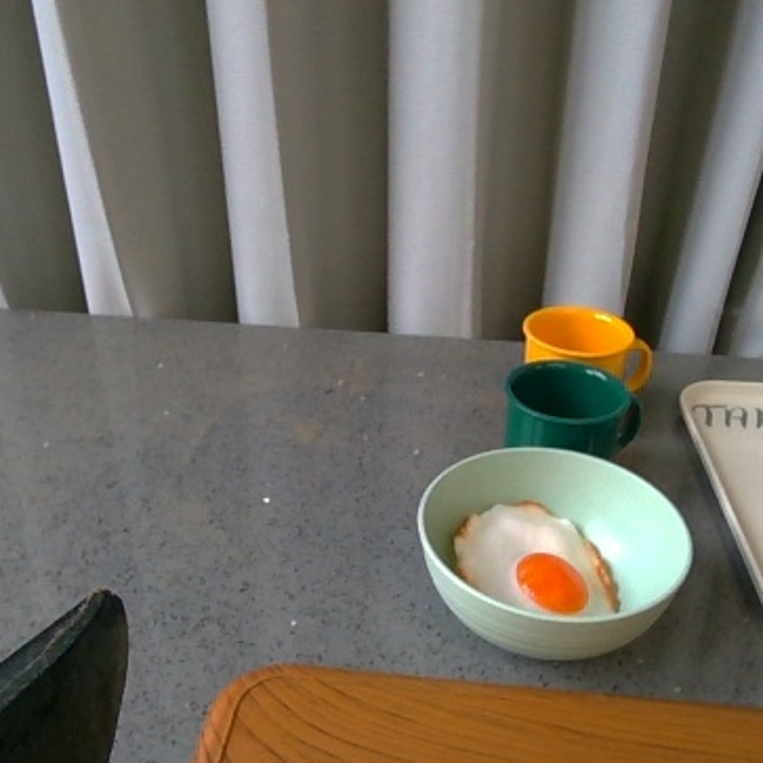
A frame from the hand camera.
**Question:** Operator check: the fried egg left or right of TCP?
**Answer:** Right.

